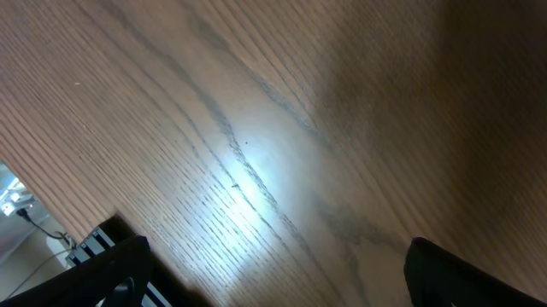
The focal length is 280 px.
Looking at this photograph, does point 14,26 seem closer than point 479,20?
No

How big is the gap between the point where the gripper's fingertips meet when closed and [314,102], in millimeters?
148

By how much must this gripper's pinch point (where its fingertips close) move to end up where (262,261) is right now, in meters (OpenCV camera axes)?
(-0.011, 0.064, 0.157)

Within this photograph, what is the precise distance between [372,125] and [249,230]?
0.138 metres

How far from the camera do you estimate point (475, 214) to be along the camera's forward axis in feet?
0.705

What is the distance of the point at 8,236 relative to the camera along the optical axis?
1.036 ft

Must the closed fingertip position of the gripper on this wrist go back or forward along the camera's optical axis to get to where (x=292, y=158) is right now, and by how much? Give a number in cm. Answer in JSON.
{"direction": "forward", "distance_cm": 13.5}

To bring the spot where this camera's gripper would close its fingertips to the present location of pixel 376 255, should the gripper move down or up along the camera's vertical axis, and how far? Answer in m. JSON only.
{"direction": "down", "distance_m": 0.052}

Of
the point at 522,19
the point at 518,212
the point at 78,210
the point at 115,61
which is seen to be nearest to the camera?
the point at 522,19

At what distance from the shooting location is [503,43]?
0.191 m

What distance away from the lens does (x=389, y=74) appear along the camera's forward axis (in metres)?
0.206

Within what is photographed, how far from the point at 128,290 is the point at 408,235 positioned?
0.211 meters

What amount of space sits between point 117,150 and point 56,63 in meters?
0.095

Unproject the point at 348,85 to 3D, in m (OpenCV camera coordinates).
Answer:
(0.056, -0.053, 0.213)

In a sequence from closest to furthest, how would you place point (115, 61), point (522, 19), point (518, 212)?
point (522, 19) < point (518, 212) < point (115, 61)

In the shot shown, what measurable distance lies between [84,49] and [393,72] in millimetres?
262

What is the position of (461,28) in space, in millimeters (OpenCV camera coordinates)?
(131, -89, 193)

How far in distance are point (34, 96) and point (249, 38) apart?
0.215m

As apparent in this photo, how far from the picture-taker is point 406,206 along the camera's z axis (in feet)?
0.730

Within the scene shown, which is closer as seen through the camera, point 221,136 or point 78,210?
point 221,136

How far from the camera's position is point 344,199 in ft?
0.754

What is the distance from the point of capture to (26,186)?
0.278 metres

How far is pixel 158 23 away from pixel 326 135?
166 mm

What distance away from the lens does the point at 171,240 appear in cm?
26.4

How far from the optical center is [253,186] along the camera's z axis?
0.788 feet

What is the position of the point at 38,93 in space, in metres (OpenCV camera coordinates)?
(-0.223, -0.057, 0.258)
